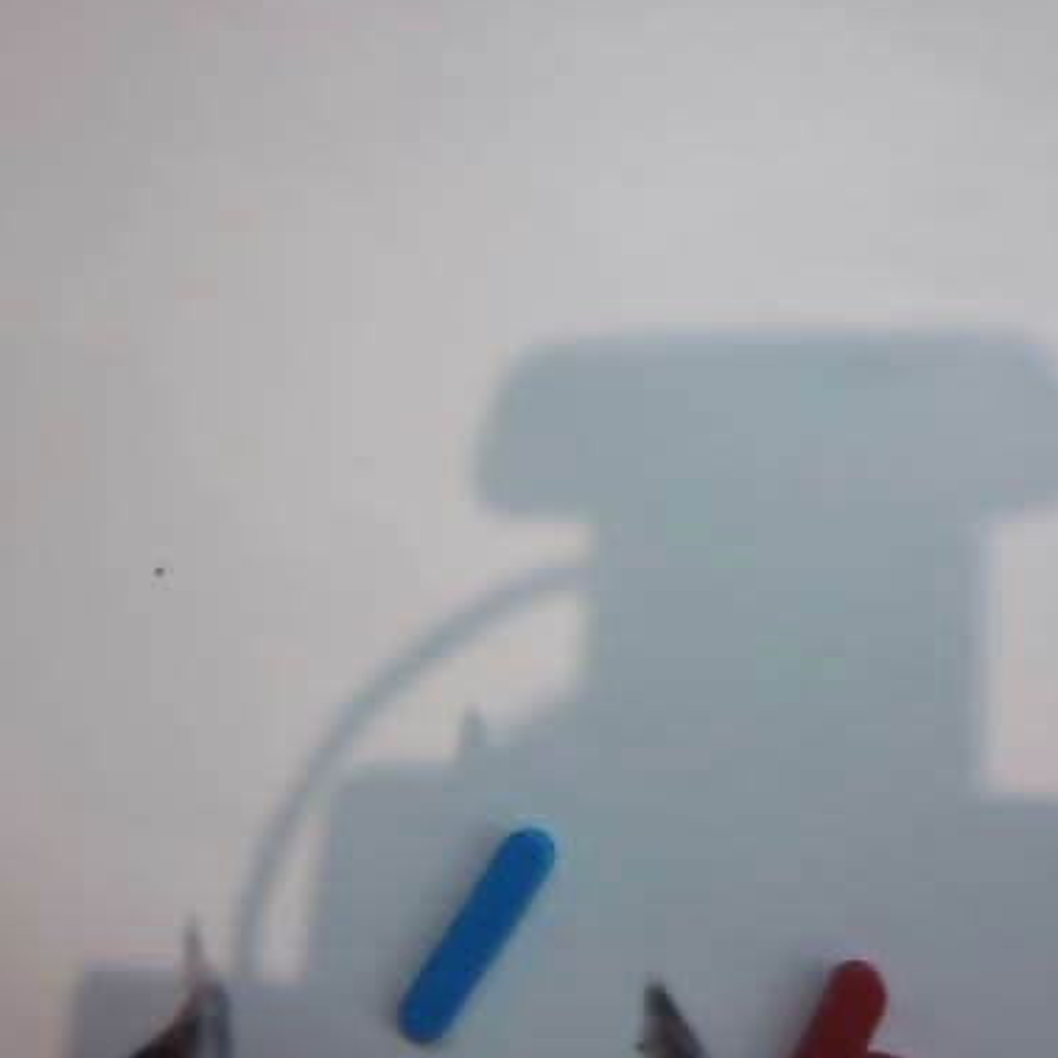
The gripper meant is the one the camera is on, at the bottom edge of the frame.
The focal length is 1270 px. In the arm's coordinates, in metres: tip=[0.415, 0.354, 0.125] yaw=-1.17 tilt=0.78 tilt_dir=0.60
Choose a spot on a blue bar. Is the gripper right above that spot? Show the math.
Blue bar: pixel (474, 936)
Spot straight below the gripper: (603, 915)
Gap right in the image: about -0.017 m
Gap up in the image: about -0.004 m
Image right, in the arm's axes = (cos(yaw), sin(yaw)) = (cos(-1.17), sin(-1.17)) = (0.390, -0.921)
Image up, in the arm's axes = (-sin(yaw), cos(yaw)) = (0.921, 0.390)
Move = gap right * image right + gap up * image up = -0.017 * (0.390, -0.921) + (-0.004) * (0.921, 0.390) = (-0.010, 0.014) m
Goal = tip + move = (0.415, 0.354) + (-0.010, 0.014) = (0.405, 0.368) m
Distance to move = sqrt((-0.010)^2 + 0.014^2) = 0.017 m
Lined up (within 0.02 m)? 0.017 < 0.02, so yes
